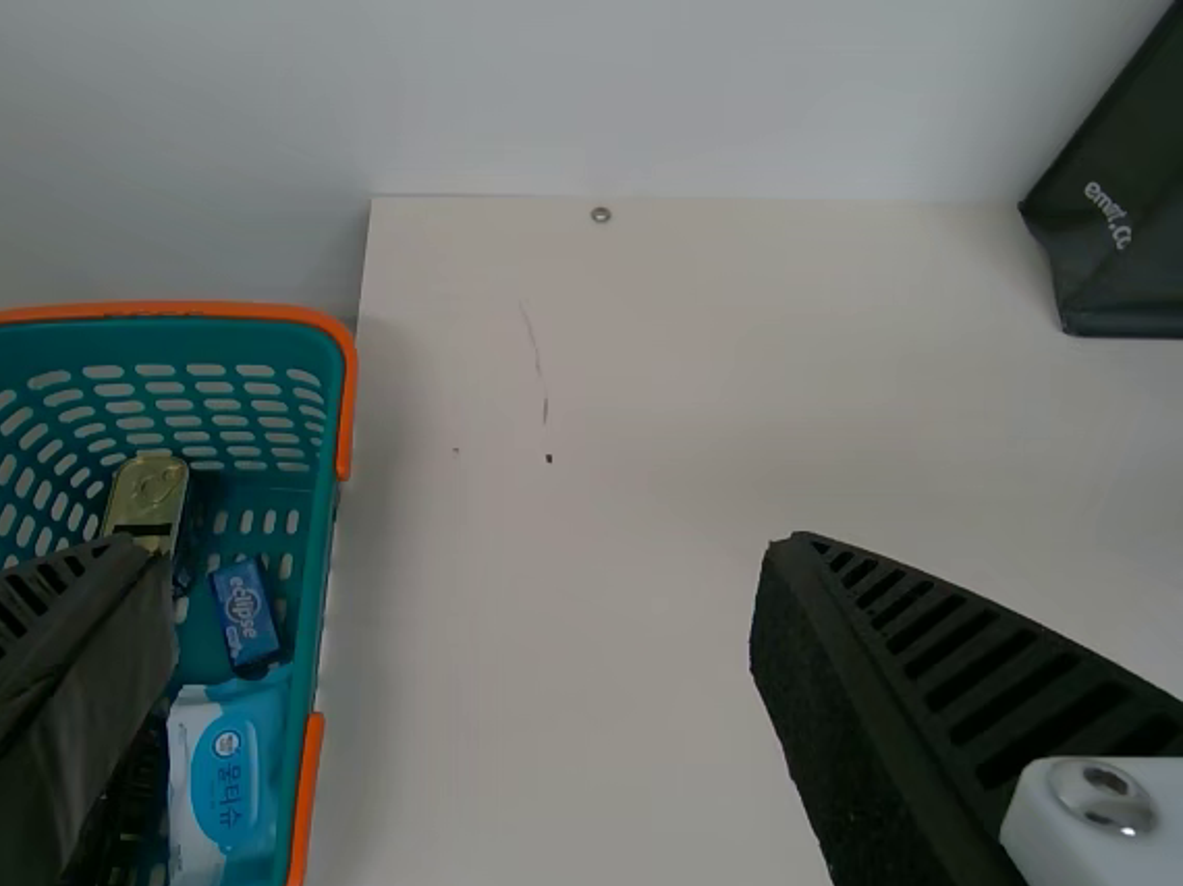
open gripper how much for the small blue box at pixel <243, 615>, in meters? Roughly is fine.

Maybe 0.04 m.

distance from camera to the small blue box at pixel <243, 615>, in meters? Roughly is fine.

Estimated at 0.57 m.

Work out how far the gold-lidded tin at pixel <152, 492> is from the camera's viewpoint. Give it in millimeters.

I'd say 588 mm.

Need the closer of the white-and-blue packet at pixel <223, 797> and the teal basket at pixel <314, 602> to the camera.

The teal basket is closer to the camera.

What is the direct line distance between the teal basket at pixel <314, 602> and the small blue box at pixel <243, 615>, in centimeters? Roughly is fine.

~19 cm

